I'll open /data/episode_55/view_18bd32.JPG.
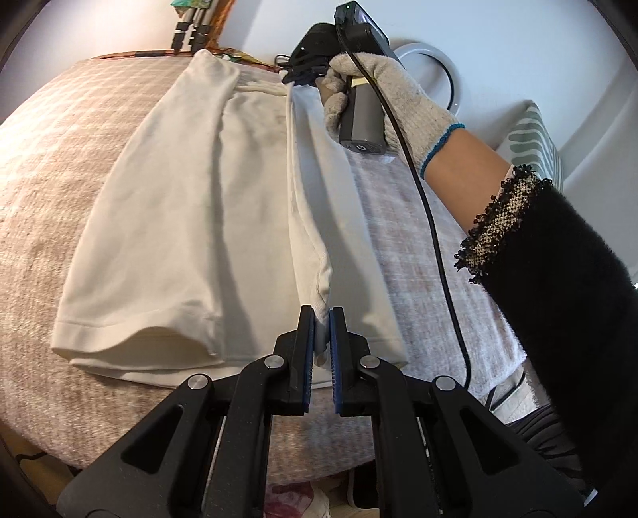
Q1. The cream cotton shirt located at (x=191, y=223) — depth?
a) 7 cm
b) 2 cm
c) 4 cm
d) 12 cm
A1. d)

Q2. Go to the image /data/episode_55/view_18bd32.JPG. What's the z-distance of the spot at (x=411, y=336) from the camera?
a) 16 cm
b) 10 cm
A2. a)

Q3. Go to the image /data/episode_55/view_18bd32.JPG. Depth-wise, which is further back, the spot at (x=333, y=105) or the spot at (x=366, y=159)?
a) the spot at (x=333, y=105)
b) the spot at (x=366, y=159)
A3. b)

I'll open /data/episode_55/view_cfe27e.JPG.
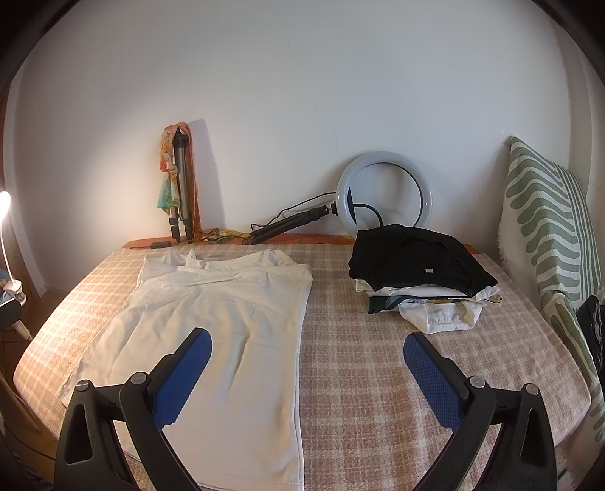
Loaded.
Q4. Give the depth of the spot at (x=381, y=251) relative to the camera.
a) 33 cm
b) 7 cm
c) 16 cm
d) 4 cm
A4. a)

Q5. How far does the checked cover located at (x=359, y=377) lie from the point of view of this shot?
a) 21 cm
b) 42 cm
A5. a)

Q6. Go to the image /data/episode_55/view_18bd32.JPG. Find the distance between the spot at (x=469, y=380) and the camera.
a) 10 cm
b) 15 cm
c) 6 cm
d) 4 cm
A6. b)

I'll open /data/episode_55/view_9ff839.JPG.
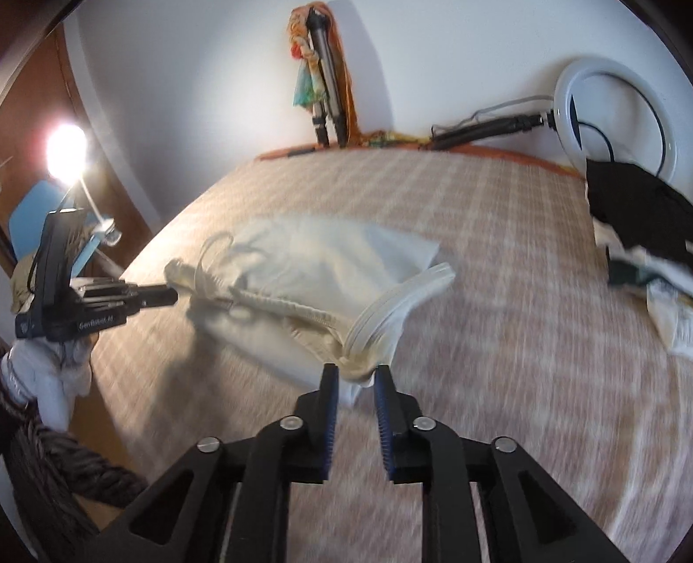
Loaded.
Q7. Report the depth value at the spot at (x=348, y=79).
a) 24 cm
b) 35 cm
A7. b)

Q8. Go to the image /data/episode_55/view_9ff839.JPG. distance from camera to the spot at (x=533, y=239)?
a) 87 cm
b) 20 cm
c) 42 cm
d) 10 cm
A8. b)

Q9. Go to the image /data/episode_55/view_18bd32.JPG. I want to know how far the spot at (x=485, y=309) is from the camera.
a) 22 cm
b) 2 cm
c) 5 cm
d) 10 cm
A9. a)

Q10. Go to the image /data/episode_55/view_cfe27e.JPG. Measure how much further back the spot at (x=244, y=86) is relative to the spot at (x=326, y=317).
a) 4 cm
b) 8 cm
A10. b)

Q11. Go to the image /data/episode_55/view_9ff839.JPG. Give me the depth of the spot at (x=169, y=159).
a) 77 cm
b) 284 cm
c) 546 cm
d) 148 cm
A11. a)

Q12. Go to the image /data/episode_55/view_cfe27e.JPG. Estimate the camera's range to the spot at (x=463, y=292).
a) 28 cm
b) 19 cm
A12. a)

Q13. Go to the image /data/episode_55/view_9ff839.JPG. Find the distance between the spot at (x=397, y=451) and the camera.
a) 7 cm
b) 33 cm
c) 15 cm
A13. a)

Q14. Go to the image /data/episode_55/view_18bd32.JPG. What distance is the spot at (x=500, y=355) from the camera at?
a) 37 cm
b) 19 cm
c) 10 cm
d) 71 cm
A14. b)

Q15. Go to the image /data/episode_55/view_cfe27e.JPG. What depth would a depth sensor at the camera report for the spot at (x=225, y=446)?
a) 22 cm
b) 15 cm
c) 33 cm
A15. b)

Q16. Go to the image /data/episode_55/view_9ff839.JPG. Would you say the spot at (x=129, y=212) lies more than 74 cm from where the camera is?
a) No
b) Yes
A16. b)

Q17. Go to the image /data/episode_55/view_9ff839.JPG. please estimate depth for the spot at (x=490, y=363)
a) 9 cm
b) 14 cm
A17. b)

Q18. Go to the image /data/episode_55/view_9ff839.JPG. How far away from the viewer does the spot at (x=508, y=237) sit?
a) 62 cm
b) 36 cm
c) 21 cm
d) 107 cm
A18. c)

